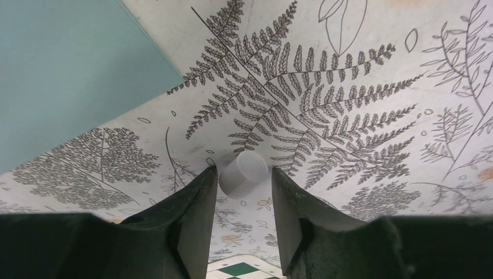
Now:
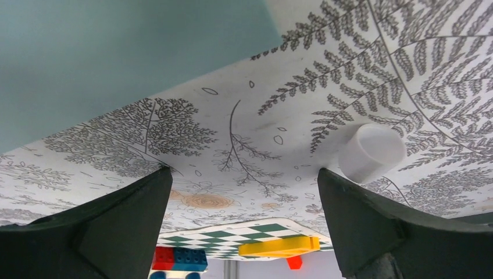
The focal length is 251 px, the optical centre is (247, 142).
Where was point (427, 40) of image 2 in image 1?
[282, 75]
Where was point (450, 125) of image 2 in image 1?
[342, 141]
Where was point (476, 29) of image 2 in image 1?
[310, 67]
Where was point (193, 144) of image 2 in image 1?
[142, 170]
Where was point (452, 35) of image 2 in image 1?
[297, 71]
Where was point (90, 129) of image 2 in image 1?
[53, 159]
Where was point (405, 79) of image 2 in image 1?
[284, 104]
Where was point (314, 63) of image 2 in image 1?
[212, 94]
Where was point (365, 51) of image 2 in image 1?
[245, 84]
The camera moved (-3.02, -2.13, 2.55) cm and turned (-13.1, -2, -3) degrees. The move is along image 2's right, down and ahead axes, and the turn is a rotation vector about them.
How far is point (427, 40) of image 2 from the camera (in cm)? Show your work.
In image 1: (282, 75)
Lens distortion: small
Without the rotation = (282, 75) rotated by (13.1, 2, 3) degrees = (300, 10)
Disparity in x = 300 - 427 = -127 px
Pixels from centre = 300 - 247 = 53 px
Depth = (focal length * move right - pixels from centre * move ahead) / disparity = (251 * (-3.02) - 53 * 2.55) / (-127) = (-758.02 - 135.15) / (-127) = -893.17 / (-127) = 7.0 cm
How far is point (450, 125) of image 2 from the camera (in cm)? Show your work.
In image 1: (342, 141)
Lens distortion: small
Without the rotation = (342, 141) rotated by (13.1, 2, 3) degrees = (356, 88)
Disparity in x = 356 - 450 = -94 px
Pixels from centre = 356 - 247 = 109 px
Depth = (focal length * move right - pixels from centre * move ahead) / disparity = (251 * (-3.02) - 109 * 2.55) / (-94) = (-758.02 - 277.95) / (-94) = -1035.97 / (-94) = 11.0 cm
